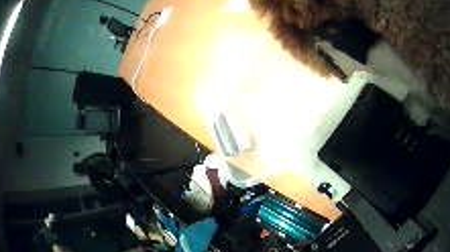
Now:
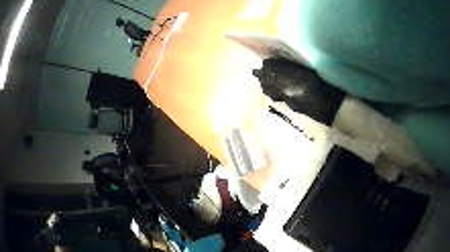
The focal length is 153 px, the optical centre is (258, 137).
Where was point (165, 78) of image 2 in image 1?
[151, 72]
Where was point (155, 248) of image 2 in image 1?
[151, 240]
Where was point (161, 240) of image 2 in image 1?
[157, 231]
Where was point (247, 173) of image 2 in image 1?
[234, 155]
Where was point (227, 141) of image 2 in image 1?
[214, 127]
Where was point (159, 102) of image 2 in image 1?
[146, 97]
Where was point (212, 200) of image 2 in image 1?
[204, 189]
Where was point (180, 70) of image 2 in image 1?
[166, 63]
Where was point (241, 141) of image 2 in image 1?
[227, 125]
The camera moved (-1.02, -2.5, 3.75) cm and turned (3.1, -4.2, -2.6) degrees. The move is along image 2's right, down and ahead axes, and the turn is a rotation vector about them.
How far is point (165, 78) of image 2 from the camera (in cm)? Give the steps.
Same point in image 1: (151, 72)
Lens distortion: too large to triangulate
Depth by eye ~ 92.7 cm
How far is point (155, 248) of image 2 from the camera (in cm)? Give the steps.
Same point in image 1: (151, 240)
Lens distortion: too large to triangulate
Depth by eye ~ 64.6 cm
